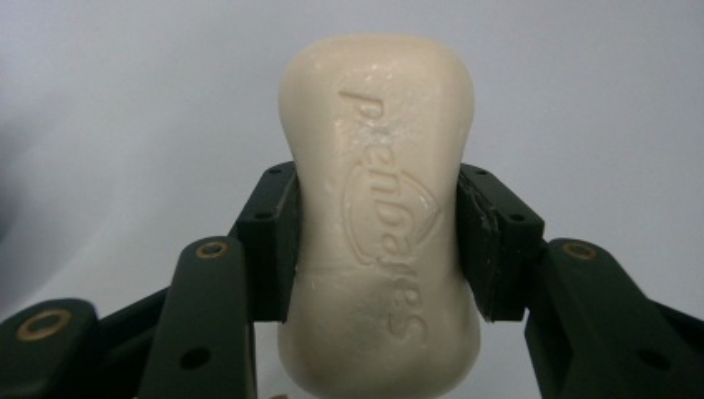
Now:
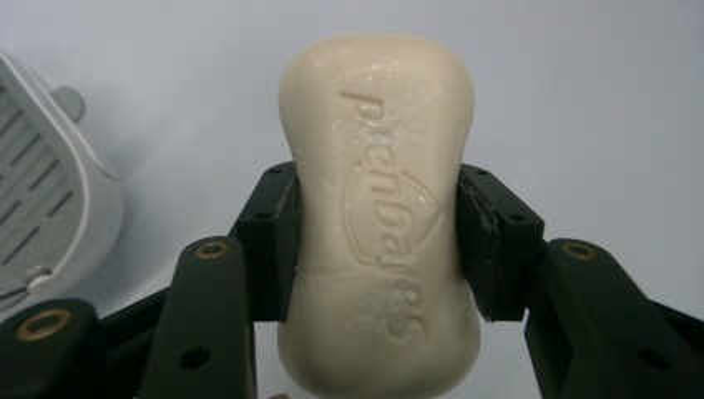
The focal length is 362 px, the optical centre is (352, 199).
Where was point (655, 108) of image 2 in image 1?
[628, 64]
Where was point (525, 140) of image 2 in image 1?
[483, 105]
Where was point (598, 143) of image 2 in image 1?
[566, 106]
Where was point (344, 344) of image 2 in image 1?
moved
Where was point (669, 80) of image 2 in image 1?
[645, 31]
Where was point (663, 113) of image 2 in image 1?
[637, 69]
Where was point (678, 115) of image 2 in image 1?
[654, 71]
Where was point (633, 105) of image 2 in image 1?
[604, 61]
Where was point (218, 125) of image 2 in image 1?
[120, 101]
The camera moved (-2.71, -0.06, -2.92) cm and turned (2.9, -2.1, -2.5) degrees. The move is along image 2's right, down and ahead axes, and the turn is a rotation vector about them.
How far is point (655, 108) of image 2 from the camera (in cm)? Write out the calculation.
Same point in image 1: (628, 64)
Lens distortion: small
Corrected for the turn = (628, 64) rotated by (-2.9, 2.1, 2.5) degrees = (650, 93)
Shift in y = 93 - 108 = -15 px
Pixels from centre = 93 - 199 = -106 px
Depth = (focal length * move down - pixels from centre * move ahead) / shift = (362 * (-0.06) - (-106) * (-2.92)) / (-15) = (-21.72 - 309.52) / (-15) = -331.24 / (-15) = 22.1 cm
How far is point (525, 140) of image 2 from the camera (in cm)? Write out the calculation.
Same point in image 1: (483, 105)
Lens distortion: small
Corrected for the turn = (483, 105) rotated by (-2.9, 2.1, 2.5) degrees = (500, 129)
Shift in x = 500 - 525 = -25 px
Pixels from centre = 500 - 352 = 148 px
Depth = (focal length * move right - pixels from centre * move ahead) / shift = (362 * (-2.71) - 148 * (-2.92)) / (-25) = (-981.02 - (-432.16)) / (-25) = -548.86 / (-25) = 22.0 cm
